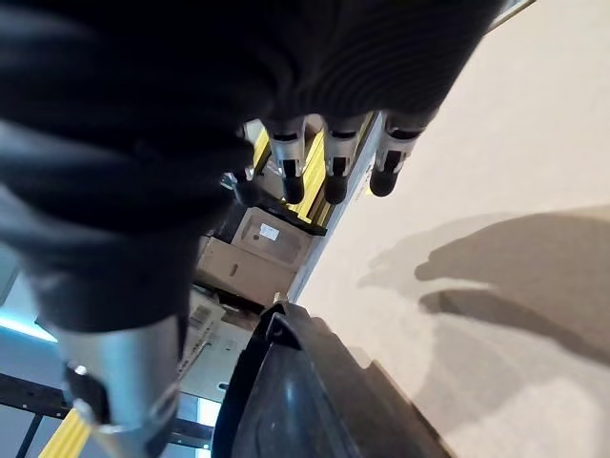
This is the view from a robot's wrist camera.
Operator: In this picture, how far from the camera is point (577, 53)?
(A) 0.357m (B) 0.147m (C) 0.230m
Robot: B
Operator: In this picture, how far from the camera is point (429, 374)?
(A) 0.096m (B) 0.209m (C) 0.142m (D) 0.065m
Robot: C
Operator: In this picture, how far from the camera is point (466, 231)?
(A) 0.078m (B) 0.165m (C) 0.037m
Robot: B
